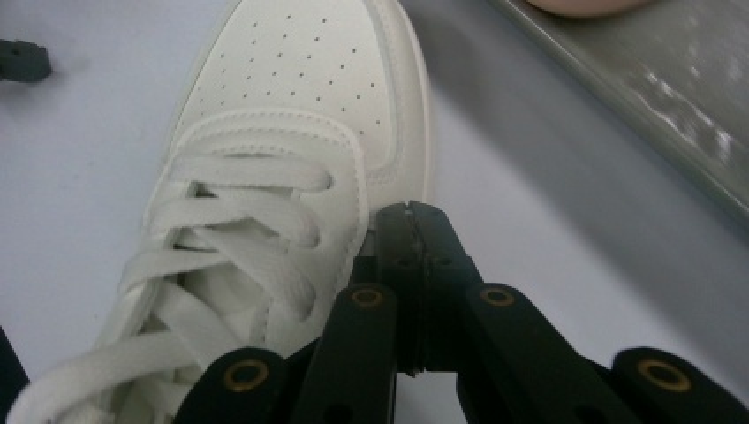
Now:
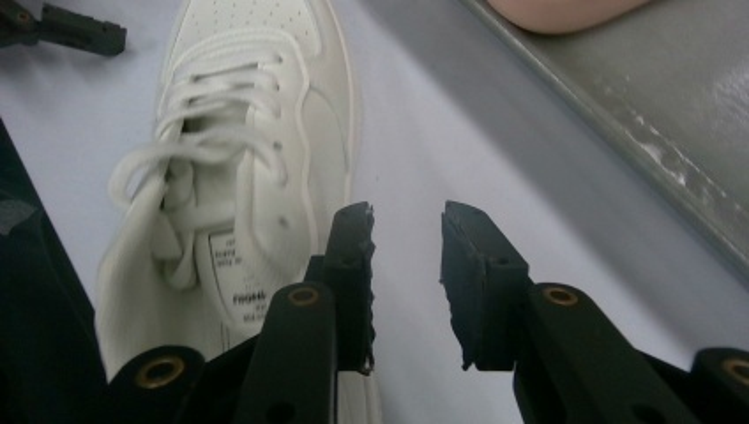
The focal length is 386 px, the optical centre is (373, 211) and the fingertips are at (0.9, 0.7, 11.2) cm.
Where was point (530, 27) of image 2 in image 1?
[557, 10]
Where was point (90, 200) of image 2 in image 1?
[28, 265]
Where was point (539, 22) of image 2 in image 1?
[567, 5]
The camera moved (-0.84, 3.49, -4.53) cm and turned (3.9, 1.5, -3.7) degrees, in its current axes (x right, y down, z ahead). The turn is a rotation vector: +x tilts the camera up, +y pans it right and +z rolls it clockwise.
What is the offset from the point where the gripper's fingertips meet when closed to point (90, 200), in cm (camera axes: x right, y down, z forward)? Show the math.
Same point in image 1: (28, 265)
Lens distortion: small
Without the rotation = (28, 265) rotated by (-3.9, -1.5, 3.7) degrees = (2, 270)
Parallax in x = 2 - 90 = -88 px
Pixels from centre = 2 - 373 = -371 px
Depth = (focal length · move right - pixels from centre · move ahead) / parallax = (386 · (-0.84) - (-371) · (-4.53)) / (-88) = (-324.24 - 1680.63) / (-88) = -2004.87 / (-88) = 22.8 cm
Right of the camera ≈ -16.9 cm
Down from the camera ≈ -0.7 cm
Offset = (right, down, depth) - fingertips = (-16.9, -0.7, 22.8) - (0.9, 0.7, 11.2) = (-17.8, -1.4, 11.6) cm
If I closed now, would that point be between the fingertips? no
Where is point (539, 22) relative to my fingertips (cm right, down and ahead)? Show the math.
Same point in image 1: (567, 5)
Lens distortion: small
Without the rotation = (567, 5) rotated by (-3.9, -1.5, 3.7) degrees = (560, 52)
Parallax in y = 52 - 22 = 30 px
Pixels from centre = 52 - 211 = -159 px
Depth = (focal length · move down - pixels from centre · move ahead) / parallax = (386 · 3.49 - (-159) · (-4.53)) / 30 = (1347.14 - 720.27) / 30 = 626.87 / 30 = 20.9 cm
Right of the camera = (x - centre x) · depth / focal length = (539 - 373) · 20.9 / 386 = 9.0 cm
Down from the camera = (y - centre y) · depth / focal length = (22 - 211) · 20.9 / 386 = -10.2 cm
Offset = (right, down, depth) - fingertips = (9.0, -10.2, 20.9) - (0.9, 0.7, 11.2) = (8.1, -10.9, 9.7) cm
If I closed now, would that point be between the fingertips? no
